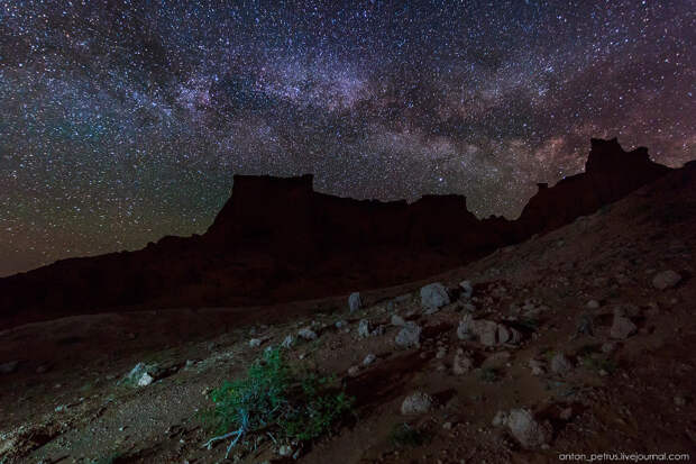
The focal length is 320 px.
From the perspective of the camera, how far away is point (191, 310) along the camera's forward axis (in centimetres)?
1466

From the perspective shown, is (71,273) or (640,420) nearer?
(640,420)

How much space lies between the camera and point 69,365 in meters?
10.2

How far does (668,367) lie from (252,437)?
162 inches

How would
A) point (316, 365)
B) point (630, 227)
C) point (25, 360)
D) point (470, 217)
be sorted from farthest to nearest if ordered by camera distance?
point (470, 217) → point (25, 360) → point (630, 227) → point (316, 365)

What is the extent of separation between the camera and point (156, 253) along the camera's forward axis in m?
33.5

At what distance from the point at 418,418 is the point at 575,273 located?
4.56m

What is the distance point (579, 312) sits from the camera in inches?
172

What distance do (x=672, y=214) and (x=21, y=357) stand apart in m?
19.1

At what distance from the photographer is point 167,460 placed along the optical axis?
11.6 ft

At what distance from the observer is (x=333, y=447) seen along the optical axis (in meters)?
3.02

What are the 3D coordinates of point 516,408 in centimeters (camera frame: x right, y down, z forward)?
(157, 164, 296)

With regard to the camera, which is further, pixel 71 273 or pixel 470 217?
pixel 470 217

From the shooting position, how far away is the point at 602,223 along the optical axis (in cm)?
833

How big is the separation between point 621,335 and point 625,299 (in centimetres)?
114

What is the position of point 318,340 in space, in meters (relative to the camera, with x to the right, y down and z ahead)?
(-0.55, 2.03, 5.93)

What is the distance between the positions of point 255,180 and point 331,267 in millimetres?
17824

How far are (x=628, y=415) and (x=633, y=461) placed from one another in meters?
0.44

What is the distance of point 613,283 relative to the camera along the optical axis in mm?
4934

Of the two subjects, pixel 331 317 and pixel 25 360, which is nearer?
pixel 331 317

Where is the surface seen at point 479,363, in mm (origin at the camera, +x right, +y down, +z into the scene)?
(1577, 1570, 3807)

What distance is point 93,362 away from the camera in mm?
10289

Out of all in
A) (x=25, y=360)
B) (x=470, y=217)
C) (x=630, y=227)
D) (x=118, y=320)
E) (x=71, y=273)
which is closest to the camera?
(x=630, y=227)
